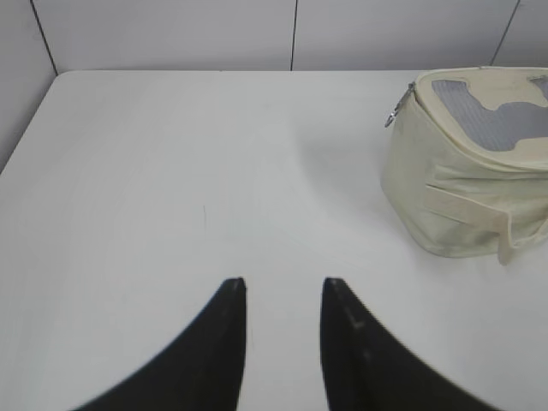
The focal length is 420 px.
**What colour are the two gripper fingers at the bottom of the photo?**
Black

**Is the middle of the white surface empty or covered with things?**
The middle of the white surface is empty.

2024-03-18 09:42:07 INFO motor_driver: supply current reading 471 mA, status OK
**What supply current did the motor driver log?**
471 mA

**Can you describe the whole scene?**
A mostly bare white tabletop fills the view, with a pale wall or panels marked by thin dark lines behind it. A beige fabric item with grey patches on top sits at the right edge, partly cut off. Two dark, blurry gripper fingers reach in from the bottom.

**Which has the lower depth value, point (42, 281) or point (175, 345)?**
point (175, 345)

